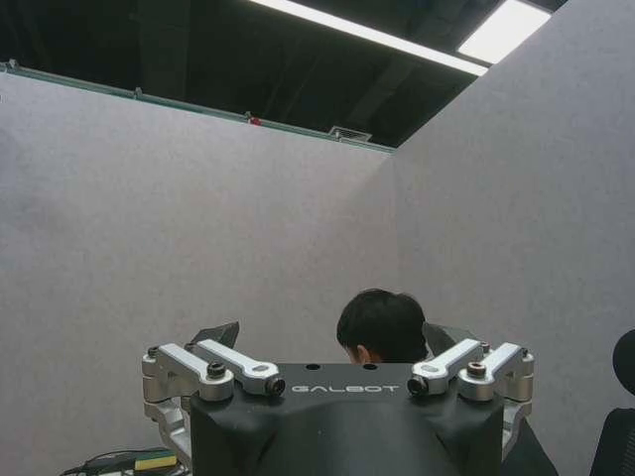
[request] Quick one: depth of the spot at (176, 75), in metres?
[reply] 3.65 m
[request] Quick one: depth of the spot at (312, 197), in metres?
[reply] 1.92 m
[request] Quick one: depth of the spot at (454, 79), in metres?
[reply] 4.20 m
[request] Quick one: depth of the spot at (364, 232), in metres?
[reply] 1.98 m
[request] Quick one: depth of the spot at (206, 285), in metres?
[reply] 1.62 m
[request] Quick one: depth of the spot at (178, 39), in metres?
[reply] 3.26 m
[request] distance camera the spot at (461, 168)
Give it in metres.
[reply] 1.63 m
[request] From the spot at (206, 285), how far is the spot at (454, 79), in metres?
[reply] 3.79 m
